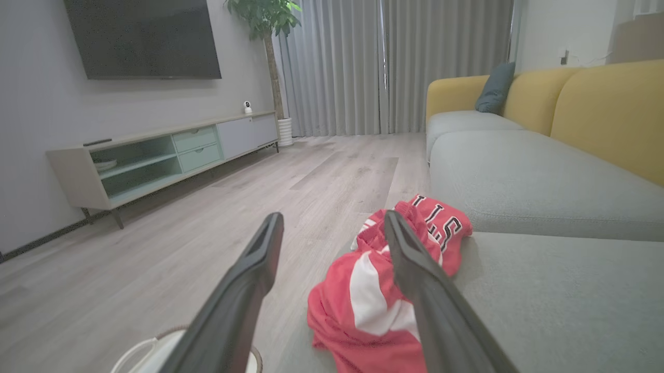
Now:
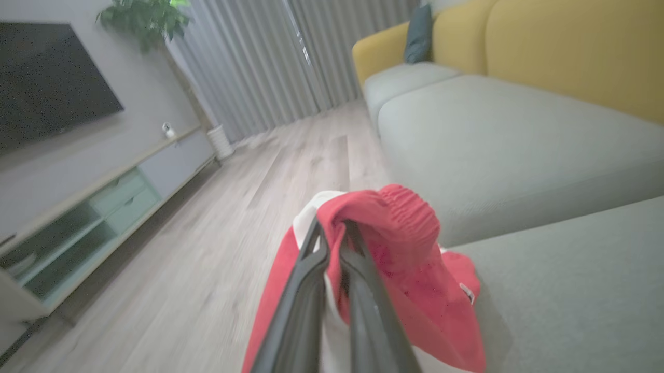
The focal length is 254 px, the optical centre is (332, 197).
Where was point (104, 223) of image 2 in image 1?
[175, 158]
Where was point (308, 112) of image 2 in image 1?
[370, 130]
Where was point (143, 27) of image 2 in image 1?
[259, 18]
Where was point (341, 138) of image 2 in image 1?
[393, 158]
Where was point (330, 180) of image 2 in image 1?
[371, 187]
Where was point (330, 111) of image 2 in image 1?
[390, 135]
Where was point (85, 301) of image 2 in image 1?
[136, 214]
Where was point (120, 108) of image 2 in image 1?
[219, 76]
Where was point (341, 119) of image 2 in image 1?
[398, 145]
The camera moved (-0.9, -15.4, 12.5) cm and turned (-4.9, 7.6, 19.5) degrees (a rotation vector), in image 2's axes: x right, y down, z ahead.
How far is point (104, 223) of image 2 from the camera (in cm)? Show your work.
Same point in image 1: (175, 158)
Lens distortion: too large to triangulate
Estimated depth: about 155.2 cm
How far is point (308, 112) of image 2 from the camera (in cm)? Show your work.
Same point in image 1: (370, 130)
Lens distortion: small
With the camera's turn undone = (370, 130) rotated by (4.9, -7.6, -19.5) degrees = (308, 104)
Disparity in y = 104 - 112 = -8 px, too small to triangulate
Estimated depth: about 365.5 cm
